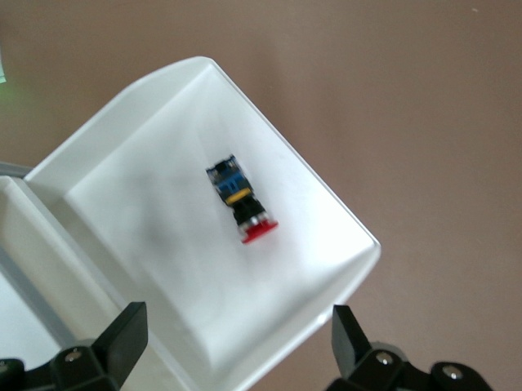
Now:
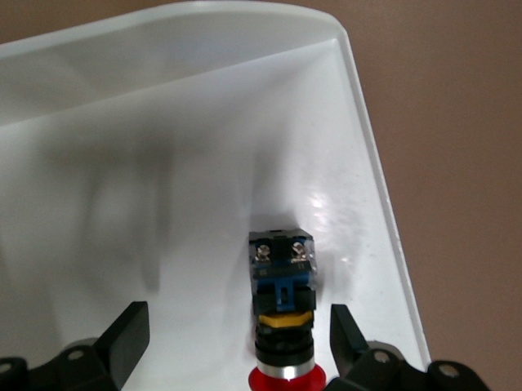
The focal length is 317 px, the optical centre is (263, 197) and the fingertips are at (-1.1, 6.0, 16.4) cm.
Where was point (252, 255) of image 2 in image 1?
[212, 178]
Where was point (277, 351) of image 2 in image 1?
[243, 213]
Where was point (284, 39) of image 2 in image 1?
[185, 78]
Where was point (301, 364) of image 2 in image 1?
[257, 214]
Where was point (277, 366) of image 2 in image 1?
[247, 220]
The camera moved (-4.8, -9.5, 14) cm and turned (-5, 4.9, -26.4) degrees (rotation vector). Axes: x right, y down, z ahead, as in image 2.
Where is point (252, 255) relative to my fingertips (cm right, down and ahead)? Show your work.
In image 1: (212, 178)
Lens distortion: small
Corrected for the turn = (212, 178) rotated by (5, -4.9, 26.4) degrees = (205, 123)
Parallax in y = 123 - 255 = -132 px
Pixels from centre = 123 - 197 = -74 px
Depth = (focal length * move down - pixels from centre * move ahead) / parallax = (317 * (-9.5) - (-74) * 14) / (-132) = (-3011.5 - (-1036)) / (-132) = -1975.5 / (-132) = 15.0 cm
Right of the camera = (x - centre x) * depth / focal length = (252 - 263) * 15.0 / 317 = -0.5 cm
Down from the camera = (y - centre y) * depth / focal length = (255 - 197) * 15.0 / 317 = 2.7 cm
From the fingertips = (right, down, depth) - fingertips = (-0.5, 2.7, 15.0) - (-1.1, 6.0, 16.4) = (0.6, -3.3, -1.4) cm
Is that point where the fingertips would close? no
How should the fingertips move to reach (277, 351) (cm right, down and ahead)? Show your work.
In image 1: (243, 213)
Lens distortion: small
Corrected for the turn = (243, 213) rotated by (5, -4.9, 26.4) degrees = (218, 169)
Parallax in y = 169 - 351 = -182 px
Pixels from centre = 169 - 197 = -28 px
Depth = (focal length * move down - pixels from centre * move ahead) / parallax = (317 * (-9.5) - (-28) * 14) / (-182) = (-3011.5 - (-392)) / (-182) = -2619.5 / (-182) = 14.4 cm
Right of the camera = (x - centre x) * depth / focal length = (277 - 263) * 14.4 / 317 = 0.6 cm
Down from the camera = (y - centre y) * depth / focal length = (351 - 197) * 14.4 / 317 = 7.0 cm
From the fingertips = (right, down, depth) - fingertips = (0.6, 7.0, 14.4) - (-1.1, 6.0, 16.4) = (1.7, 1.0, -2.0) cm
Is that point where the fingertips would close? yes
